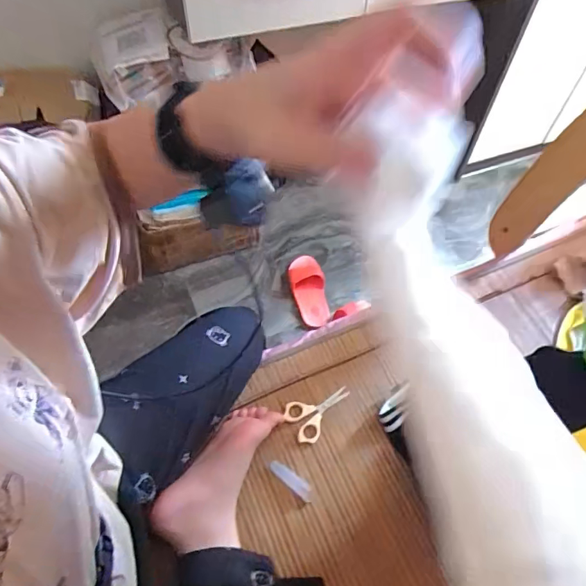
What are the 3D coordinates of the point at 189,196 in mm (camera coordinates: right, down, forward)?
(-273, -255, 1199)

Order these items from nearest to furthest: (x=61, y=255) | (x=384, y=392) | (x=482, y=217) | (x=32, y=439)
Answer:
(x=32, y=439) < (x=61, y=255) < (x=384, y=392) < (x=482, y=217)

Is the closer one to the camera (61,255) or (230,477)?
(61,255)

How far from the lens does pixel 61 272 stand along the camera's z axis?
340 mm

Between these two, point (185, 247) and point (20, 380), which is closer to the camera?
point (20, 380)

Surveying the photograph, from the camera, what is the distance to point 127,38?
102.5 centimetres

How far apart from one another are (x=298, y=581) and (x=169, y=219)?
891 millimetres

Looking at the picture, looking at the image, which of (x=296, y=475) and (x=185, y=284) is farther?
(x=185, y=284)

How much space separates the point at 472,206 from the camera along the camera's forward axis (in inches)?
59.47

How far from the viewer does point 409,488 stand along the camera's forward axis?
25.67 inches

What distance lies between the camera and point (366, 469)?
0.66 meters

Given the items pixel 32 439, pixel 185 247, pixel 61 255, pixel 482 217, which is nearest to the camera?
pixel 32 439

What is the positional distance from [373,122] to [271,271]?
1160 millimetres

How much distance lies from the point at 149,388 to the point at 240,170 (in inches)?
15.78

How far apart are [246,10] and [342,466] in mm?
946

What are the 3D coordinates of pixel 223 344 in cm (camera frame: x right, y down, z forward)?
(-10.4, 7.6, 67.3)

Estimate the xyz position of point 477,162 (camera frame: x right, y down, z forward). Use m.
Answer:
(0.649, -0.461, 1.560)

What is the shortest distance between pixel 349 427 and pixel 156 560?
0.31 metres

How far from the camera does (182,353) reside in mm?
667

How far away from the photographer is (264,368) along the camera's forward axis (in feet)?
2.44

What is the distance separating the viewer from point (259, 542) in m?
0.62

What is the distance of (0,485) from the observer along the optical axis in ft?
0.82

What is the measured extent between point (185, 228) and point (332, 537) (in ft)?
2.75
